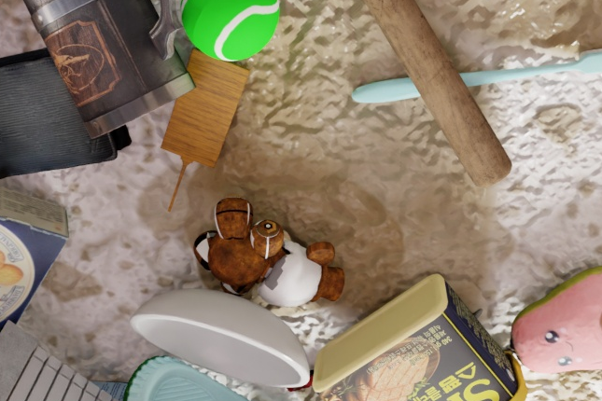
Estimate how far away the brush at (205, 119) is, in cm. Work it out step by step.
Edges: (221, 61), (168, 210)
Real span across the line of sight ≈ 11.8 cm
Span in the image = sqrt((221 - 168)^2 + (210 - 61)^2) = 158 px
Focal length ≈ 860 px
Distance = focal length * real span / span in the image = 860 * 11.8 / 158 = 64.2 cm
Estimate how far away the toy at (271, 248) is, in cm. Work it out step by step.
Edges: (204, 231), (337, 299)
Real span across the line of sight ≈ 11.6 cm
Span in the image = sqrt((337 - 204)^2 + (299 - 231)^2) = 149 px
Distance = focal length * real span / span in the image = 860 * 11.6 / 149 = 67.0 cm
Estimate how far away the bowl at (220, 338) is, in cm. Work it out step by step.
Edges: (136, 310), (309, 370)
Real span across the line of sight ≈ 14.7 cm
Span in the image = sqrt((309 - 136)^2 + (370 - 310)^2) = 183 px
Distance = focal length * real span / span in the image = 860 * 14.7 / 183 = 69.1 cm
